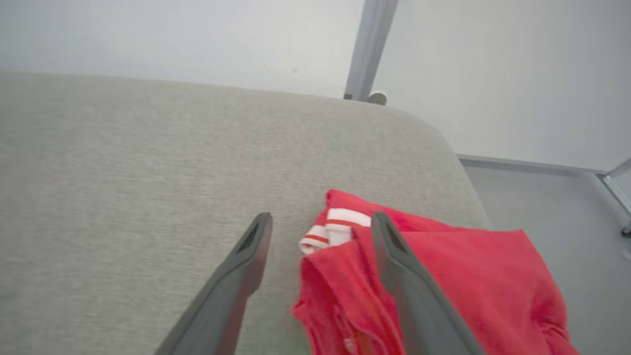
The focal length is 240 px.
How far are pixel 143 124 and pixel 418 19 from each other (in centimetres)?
47.4

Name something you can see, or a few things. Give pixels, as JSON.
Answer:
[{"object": "red cloth", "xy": [443, 276]}, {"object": "metal post", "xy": [369, 49]}, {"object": "striped white band", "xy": [340, 224]}]

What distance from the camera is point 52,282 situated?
151mm

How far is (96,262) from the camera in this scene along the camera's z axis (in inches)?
6.43

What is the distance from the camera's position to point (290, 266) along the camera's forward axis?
185 millimetres

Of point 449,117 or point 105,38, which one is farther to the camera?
point 449,117

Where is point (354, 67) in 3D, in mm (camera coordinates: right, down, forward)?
(78, -217, 483)

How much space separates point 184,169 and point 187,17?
0.304 meters

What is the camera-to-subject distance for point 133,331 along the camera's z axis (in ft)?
0.473

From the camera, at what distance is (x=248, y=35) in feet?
1.357

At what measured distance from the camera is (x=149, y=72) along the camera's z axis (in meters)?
0.438

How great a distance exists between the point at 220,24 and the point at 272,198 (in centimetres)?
34.2

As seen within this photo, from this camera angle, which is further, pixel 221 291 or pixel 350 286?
pixel 350 286

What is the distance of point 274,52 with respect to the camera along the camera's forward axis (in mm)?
440

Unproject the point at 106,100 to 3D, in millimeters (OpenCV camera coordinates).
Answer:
(-249, -91, 282)

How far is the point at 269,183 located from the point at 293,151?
0.180 feet

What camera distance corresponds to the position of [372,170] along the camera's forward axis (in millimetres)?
277

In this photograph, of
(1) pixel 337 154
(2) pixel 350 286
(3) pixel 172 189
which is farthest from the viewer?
(1) pixel 337 154
